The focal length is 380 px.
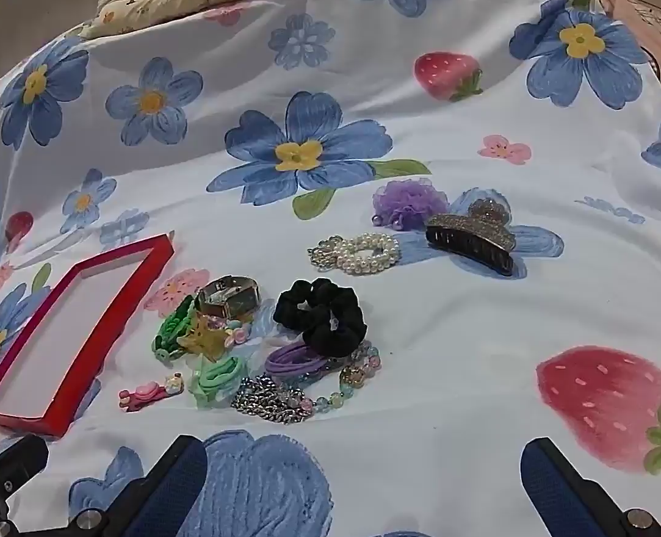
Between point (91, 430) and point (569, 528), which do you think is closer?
point (569, 528)

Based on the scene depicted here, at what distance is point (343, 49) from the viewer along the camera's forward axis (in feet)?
1.843

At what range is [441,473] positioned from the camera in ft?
0.537

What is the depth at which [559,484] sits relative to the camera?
70mm

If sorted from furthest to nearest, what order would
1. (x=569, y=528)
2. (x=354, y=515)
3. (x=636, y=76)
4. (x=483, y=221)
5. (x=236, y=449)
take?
1. (x=636, y=76)
2. (x=483, y=221)
3. (x=236, y=449)
4. (x=354, y=515)
5. (x=569, y=528)

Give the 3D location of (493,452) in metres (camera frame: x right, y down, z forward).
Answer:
(0.085, 0.094, 0.166)

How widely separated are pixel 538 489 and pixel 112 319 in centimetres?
38.9

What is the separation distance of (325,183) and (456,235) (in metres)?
0.232

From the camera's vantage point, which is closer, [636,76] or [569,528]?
[569,528]

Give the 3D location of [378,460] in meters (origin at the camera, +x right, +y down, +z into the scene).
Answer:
(0.024, 0.100, 0.177)

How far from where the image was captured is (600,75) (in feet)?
1.403

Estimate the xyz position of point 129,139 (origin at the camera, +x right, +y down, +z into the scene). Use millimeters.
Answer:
(-365, -246, 587)

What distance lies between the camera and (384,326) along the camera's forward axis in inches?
10.64

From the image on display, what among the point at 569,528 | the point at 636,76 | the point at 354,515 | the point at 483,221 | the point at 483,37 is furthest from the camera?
the point at 483,37

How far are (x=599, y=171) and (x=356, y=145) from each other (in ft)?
1.197

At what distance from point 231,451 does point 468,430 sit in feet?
0.452

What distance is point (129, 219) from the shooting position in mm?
559

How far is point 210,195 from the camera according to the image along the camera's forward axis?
21.26 inches

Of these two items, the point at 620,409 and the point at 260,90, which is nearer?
the point at 620,409

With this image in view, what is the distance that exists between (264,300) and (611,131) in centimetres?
53.8

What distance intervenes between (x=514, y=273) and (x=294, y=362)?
7.54 inches

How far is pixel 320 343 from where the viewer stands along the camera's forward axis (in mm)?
246

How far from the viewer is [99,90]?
53.7 centimetres
